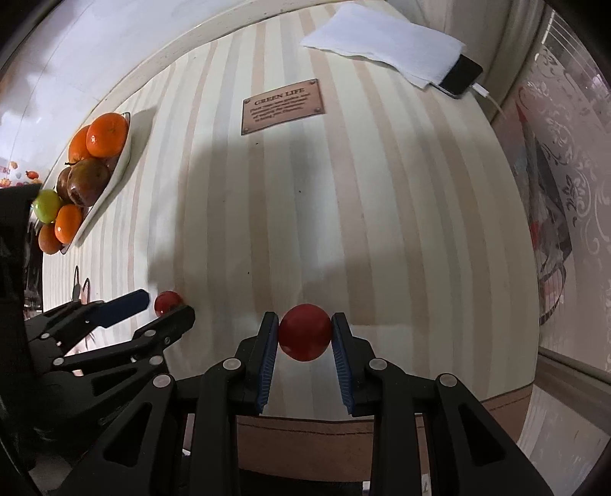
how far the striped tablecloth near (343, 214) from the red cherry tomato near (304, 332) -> roughly 8.9 centimeters
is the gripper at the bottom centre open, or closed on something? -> closed on something
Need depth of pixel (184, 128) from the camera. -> roughly 22.5 centimeters
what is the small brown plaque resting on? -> the striped tablecloth
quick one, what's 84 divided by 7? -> 12
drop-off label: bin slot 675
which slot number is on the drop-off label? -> The drop-off label says slot 675.
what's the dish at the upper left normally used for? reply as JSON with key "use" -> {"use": "holding or serving food"}
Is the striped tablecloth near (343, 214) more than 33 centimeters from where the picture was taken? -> nope
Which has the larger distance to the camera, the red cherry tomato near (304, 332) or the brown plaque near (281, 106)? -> the brown plaque
